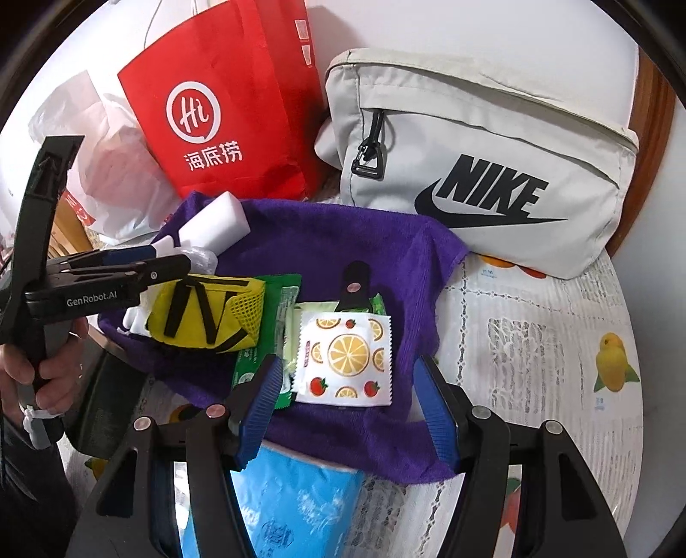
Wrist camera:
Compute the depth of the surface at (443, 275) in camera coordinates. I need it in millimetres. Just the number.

211

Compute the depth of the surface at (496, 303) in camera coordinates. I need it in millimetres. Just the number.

209

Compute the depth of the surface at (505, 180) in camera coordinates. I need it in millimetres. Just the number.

171

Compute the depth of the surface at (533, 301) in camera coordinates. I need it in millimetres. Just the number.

205

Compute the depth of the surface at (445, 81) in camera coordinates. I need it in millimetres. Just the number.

151

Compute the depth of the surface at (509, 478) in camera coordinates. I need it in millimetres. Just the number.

126

